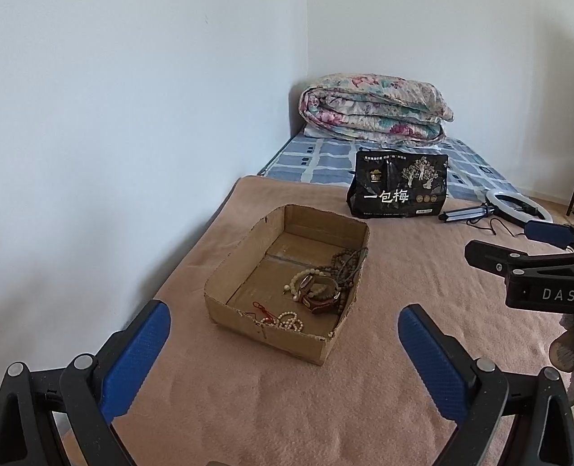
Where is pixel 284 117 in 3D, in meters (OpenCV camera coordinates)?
(-0.008, -0.499, 1.127)

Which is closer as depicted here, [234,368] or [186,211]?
[234,368]

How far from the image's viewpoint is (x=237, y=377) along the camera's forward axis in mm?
294

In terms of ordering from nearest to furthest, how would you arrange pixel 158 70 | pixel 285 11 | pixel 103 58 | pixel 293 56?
pixel 103 58
pixel 158 70
pixel 285 11
pixel 293 56

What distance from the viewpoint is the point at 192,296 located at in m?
0.397

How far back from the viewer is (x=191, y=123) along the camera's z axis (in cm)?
46.9

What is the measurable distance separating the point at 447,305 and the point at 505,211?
44.6 centimetres

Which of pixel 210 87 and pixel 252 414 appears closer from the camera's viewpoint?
pixel 252 414

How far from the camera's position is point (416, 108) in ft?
3.520

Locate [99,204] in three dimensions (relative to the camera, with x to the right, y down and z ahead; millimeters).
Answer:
(-236, -34, 292)

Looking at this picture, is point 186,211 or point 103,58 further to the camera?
point 186,211

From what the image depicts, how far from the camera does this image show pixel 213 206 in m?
0.614

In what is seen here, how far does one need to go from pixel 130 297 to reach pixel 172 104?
31.9 cm

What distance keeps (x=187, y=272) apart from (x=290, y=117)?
1.009 metres

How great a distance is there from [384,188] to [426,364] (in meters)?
0.533

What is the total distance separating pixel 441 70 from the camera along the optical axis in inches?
50.85

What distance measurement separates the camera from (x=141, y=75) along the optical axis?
310mm

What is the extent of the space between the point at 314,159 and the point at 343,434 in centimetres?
89.4

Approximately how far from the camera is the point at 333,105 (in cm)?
115.5

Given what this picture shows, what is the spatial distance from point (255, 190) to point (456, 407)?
0.662m

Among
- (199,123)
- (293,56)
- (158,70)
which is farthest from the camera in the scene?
(293,56)

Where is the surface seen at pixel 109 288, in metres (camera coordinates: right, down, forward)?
(-0.242, 0.078, 0.320)

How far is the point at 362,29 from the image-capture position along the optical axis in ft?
4.200
